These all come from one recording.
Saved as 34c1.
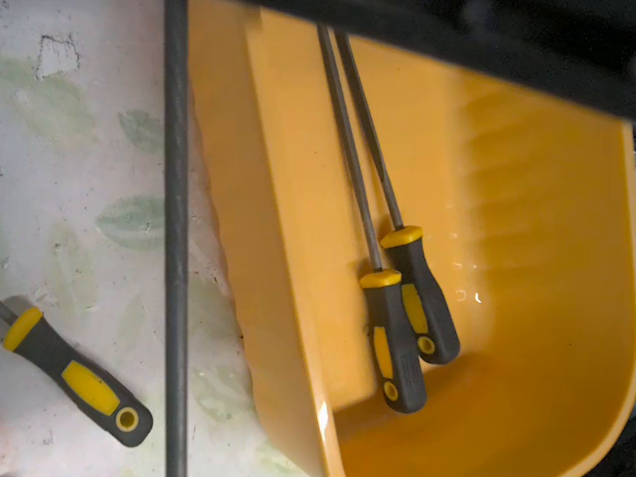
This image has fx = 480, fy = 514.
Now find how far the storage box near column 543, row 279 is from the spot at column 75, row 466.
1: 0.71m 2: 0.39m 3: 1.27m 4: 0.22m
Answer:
4
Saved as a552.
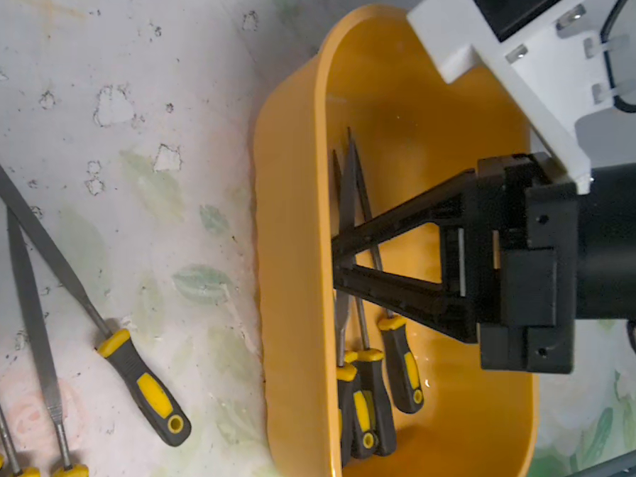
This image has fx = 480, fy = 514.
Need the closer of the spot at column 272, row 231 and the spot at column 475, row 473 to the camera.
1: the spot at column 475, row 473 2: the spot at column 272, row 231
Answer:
2
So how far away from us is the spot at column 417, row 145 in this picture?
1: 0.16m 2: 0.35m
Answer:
2
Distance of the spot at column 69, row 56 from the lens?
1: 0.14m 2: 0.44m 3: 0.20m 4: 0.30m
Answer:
3
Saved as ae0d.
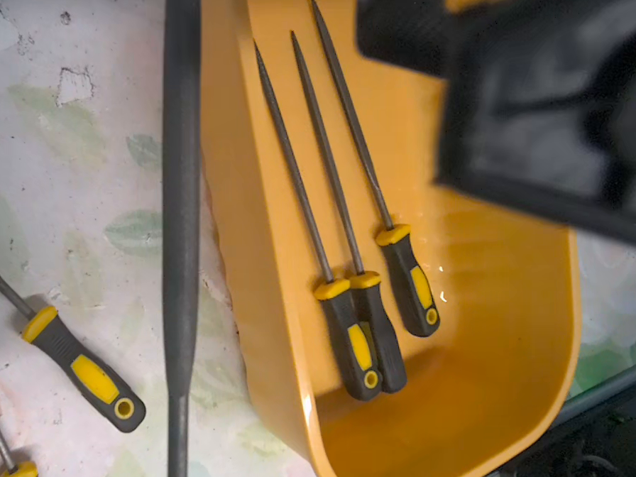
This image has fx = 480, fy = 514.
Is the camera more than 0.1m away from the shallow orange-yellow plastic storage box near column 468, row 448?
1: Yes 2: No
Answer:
1
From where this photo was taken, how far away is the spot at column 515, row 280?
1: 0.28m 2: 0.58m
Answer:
1
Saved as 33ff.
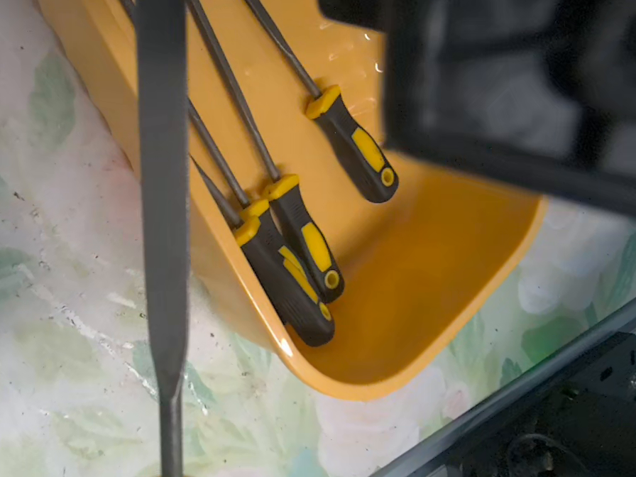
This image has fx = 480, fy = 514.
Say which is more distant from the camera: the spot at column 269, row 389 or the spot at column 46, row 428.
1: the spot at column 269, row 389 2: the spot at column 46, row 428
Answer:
1
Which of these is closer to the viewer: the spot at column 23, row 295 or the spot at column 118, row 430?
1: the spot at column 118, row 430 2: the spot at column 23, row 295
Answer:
2
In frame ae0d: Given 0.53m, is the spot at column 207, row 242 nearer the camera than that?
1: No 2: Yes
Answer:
2
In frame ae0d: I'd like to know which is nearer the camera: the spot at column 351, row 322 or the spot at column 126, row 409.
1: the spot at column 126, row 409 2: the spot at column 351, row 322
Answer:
1
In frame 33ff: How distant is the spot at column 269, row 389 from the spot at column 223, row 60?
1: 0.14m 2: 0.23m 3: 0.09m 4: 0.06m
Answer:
1
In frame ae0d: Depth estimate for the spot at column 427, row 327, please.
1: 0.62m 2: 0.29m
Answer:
2
